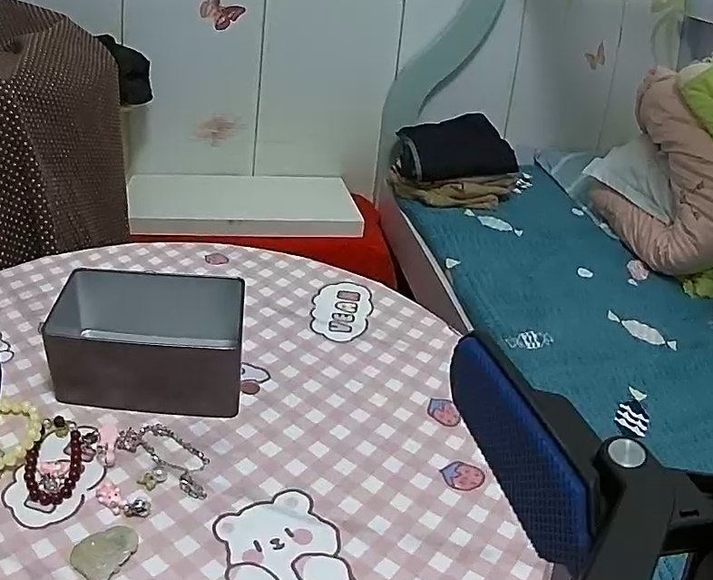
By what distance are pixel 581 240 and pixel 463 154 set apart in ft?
1.28

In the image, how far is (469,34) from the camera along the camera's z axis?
1.50 metres

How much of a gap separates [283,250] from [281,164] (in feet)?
1.18

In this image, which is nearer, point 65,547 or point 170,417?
point 65,547

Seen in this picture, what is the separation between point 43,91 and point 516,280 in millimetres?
1000

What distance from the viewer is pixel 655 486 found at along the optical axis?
0.232ft

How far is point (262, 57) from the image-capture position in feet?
4.70

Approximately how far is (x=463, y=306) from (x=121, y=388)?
83.9 centimetres

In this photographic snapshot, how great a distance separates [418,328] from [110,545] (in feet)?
1.10

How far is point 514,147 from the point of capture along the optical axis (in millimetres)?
1738

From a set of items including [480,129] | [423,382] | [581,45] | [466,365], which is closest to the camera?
[466,365]

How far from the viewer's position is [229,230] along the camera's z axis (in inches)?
53.27

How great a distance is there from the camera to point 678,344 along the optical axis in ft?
3.40

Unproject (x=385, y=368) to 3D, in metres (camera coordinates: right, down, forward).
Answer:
(0.026, 0.067, 0.480)

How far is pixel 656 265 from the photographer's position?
1.25m

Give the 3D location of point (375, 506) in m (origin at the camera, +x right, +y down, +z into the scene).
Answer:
(0.018, 0.144, 0.357)

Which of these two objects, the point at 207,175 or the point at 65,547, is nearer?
the point at 65,547

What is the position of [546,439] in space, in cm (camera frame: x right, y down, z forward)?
(3.1, 2.5, 8.5)

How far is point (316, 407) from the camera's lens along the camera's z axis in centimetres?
42.9

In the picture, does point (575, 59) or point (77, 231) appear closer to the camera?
point (77, 231)

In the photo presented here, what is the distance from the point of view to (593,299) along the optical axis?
114.8cm

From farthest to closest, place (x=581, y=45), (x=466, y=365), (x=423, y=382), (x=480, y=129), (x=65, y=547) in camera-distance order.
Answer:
(x=581, y=45) → (x=480, y=129) → (x=423, y=382) → (x=65, y=547) → (x=466, y=365)
